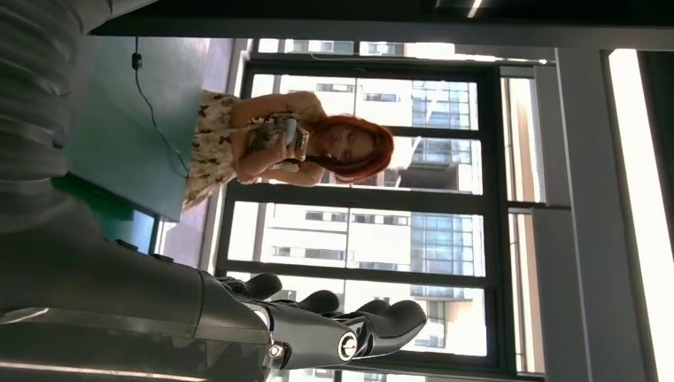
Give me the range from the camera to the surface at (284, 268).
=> 295.2 cm
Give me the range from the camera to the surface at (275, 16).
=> 46.7 cm
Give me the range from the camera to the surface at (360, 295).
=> 286.1 cm
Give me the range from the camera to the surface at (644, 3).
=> 43.6 cm
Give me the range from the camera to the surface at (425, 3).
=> 45.8 cm
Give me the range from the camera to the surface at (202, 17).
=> 47.4 cm
